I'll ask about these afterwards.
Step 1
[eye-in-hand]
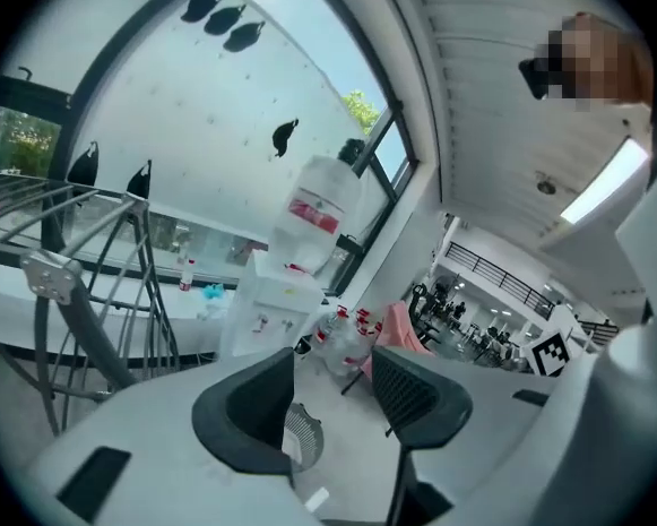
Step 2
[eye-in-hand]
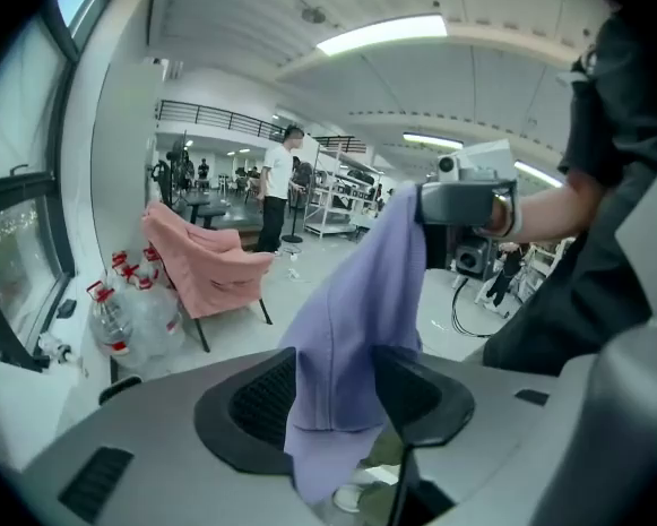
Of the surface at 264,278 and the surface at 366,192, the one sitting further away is the surface at 366,192.
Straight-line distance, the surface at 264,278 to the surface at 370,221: 2.86 m.
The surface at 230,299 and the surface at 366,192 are 4.50 m apart.
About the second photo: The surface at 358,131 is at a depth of 3.76 m.
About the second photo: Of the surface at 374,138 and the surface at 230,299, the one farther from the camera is the surface at 374,138.
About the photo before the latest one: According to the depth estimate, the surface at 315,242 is 0.63 m from the camera.
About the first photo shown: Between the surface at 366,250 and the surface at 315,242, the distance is 1.65 m.
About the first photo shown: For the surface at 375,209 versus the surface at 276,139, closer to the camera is the surface at 276,139.
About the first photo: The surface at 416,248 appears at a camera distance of 1.86 m.
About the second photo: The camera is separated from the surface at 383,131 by 3.41 m.
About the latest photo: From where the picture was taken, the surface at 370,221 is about 3.83 m away.
